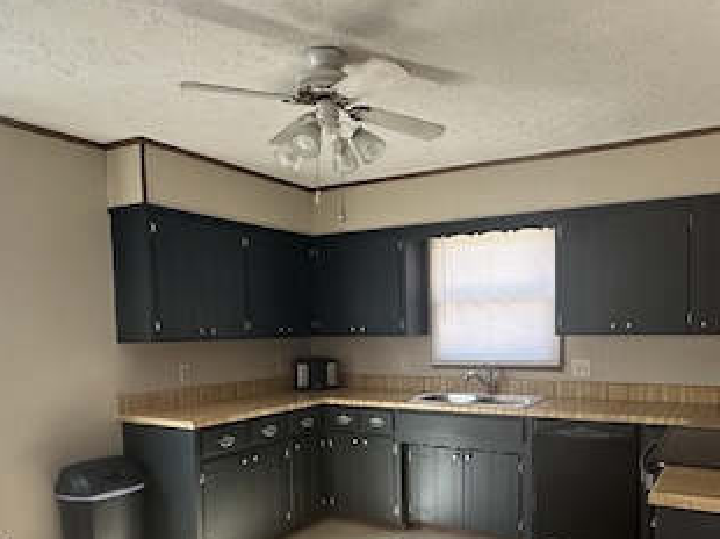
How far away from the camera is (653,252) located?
3574mm

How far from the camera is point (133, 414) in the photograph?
12.8ft

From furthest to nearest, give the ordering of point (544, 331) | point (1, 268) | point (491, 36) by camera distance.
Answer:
point (544, 331) > point (1, 268) > point (491, 36)

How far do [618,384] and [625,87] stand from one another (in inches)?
76.5

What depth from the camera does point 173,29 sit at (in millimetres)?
2432

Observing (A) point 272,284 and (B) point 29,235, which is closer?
(B) point 29,235

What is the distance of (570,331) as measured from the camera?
12.6 ft

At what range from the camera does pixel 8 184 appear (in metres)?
3.56

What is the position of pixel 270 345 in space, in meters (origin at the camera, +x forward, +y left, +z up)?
(4.98, 0.69, -0.65)

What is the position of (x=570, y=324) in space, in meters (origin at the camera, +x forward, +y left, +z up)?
(3.84, -1.40, -0.37)

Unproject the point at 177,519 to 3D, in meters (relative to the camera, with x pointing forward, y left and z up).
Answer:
(3.55, 1.05, -1.49)

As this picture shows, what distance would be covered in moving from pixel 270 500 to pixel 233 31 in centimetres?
285

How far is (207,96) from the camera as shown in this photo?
3135 millimetres

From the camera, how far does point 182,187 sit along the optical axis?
4.08 meters

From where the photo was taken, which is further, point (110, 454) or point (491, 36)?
point (110, 454)

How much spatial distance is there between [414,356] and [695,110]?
260 cm

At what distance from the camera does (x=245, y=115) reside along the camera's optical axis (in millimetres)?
3378

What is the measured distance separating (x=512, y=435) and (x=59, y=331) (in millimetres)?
2739

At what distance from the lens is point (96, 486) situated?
342cm

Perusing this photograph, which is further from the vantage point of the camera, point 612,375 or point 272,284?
point 272,284

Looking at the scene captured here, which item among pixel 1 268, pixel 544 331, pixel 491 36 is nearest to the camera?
pixel 491 36

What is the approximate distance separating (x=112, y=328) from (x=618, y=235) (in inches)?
126

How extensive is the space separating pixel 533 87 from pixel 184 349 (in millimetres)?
2857
